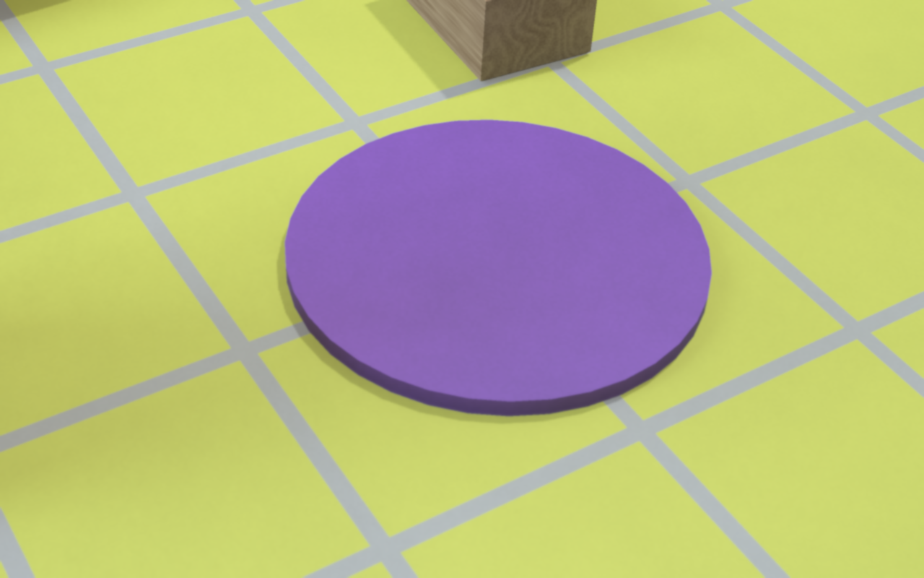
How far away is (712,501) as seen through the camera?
0.827ft

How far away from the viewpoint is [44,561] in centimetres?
23.6

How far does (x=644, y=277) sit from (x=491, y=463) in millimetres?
55

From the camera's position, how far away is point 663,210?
0.304 meters

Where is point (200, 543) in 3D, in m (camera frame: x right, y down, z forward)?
(-0.043, 0.042, 0.240)

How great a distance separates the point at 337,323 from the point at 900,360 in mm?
108

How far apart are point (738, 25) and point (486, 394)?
148 millimetres

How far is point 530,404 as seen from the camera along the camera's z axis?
0.863ft

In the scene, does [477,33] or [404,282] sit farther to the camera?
[477,33]

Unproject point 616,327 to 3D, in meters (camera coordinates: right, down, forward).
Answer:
(0.029, 0.007, 0.277)

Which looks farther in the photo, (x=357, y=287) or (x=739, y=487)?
(x=357, y=287)

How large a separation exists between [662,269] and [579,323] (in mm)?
24

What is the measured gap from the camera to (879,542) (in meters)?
0.247

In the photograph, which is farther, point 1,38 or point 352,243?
point 1,38

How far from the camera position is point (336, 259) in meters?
0.288

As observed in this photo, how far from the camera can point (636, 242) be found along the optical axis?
29.6 centimetres

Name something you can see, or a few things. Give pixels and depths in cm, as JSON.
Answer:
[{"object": "coaster", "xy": [497, 267], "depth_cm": 28.8}]

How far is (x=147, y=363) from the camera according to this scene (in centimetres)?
27.0
